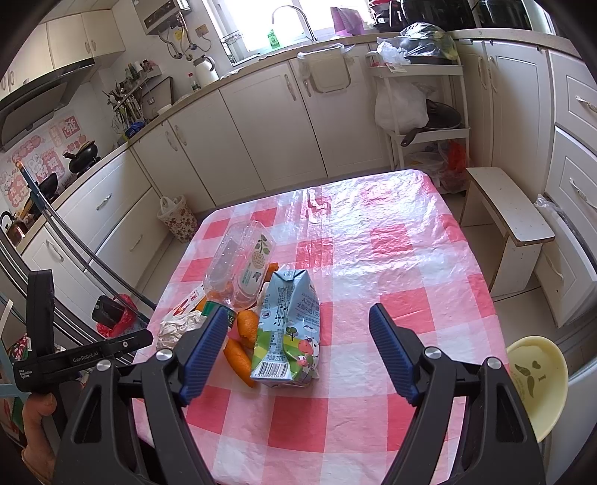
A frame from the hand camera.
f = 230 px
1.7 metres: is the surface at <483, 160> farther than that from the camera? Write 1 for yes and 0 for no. 0
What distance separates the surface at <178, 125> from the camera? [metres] about 1.019 metres
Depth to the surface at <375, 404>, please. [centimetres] about 16.4 centimetres
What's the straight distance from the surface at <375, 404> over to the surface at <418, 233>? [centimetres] about 22.6 centimetres
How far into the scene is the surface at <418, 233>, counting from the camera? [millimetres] about 288 millimetres
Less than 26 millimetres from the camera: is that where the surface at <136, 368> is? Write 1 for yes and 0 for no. 0
